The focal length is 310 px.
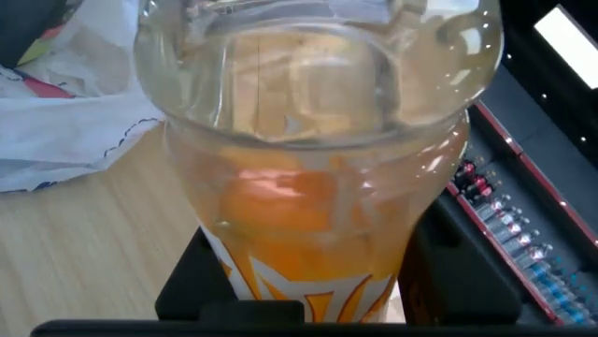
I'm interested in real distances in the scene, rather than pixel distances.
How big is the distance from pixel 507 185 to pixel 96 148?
273.9 cm

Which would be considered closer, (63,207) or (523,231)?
(63,207)

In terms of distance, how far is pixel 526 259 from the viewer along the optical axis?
7.142ft

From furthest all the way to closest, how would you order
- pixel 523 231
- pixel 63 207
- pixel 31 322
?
pixel 523 231, pixel 63 207, pixel 31 322

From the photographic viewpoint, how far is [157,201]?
340 mm

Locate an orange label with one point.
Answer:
[308,253]

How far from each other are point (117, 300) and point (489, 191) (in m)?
2.62

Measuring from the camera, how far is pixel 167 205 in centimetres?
34.8

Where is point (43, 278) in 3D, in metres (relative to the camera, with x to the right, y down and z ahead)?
(-0.177, 0.076, 0.209)

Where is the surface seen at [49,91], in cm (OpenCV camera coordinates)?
(-24.6, -7.7, 29.7)

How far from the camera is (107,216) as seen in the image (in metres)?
0.28

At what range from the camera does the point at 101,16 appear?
36.1cm

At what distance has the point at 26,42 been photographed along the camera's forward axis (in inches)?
10.35

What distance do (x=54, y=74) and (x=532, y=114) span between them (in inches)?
127.70

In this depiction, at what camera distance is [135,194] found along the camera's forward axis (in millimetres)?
318

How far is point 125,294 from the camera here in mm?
250

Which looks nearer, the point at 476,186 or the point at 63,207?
the point at 63,207

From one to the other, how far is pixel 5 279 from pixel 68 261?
38 millimetres
